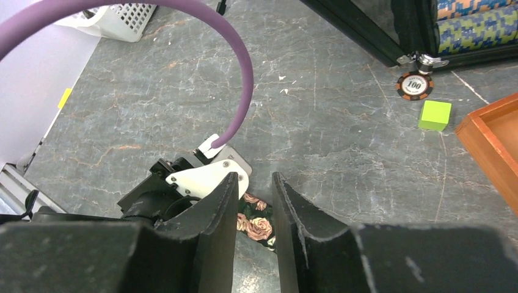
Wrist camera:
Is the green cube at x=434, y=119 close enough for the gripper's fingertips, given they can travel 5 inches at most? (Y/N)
N
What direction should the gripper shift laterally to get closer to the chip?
right
